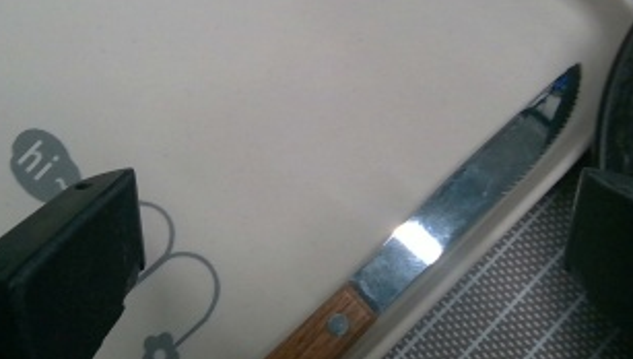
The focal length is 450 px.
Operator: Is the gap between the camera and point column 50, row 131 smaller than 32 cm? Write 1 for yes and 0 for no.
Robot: 1
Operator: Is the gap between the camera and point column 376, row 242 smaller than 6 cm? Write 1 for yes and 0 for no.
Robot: 0
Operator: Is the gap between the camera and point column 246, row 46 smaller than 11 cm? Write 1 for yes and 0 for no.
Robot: 0
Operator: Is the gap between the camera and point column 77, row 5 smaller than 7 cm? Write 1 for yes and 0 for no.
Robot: 0
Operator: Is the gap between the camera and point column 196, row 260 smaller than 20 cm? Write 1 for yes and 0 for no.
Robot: 1
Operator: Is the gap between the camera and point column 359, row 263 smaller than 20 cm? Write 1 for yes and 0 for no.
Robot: 1
